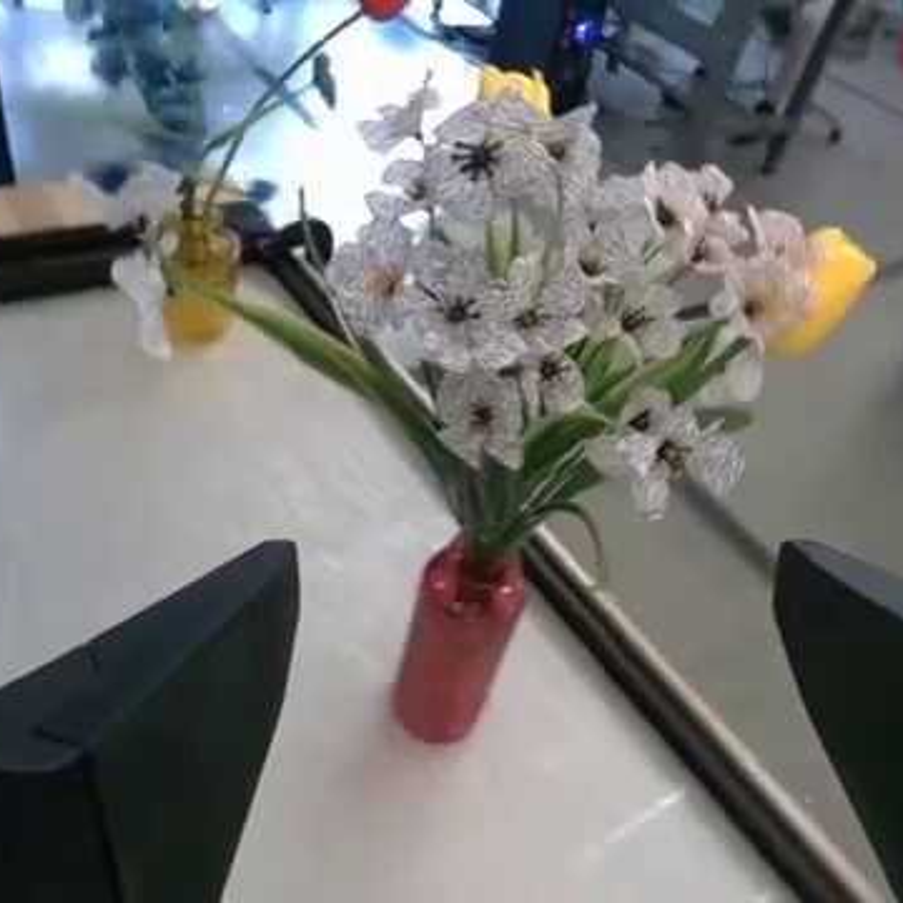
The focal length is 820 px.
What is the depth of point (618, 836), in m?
0.43
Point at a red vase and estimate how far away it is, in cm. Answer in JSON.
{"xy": [470, 605], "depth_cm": 38.4}
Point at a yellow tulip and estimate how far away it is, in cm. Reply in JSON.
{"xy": [844, 274], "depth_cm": 26.5}
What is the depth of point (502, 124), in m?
0.22
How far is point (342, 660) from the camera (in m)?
0.47
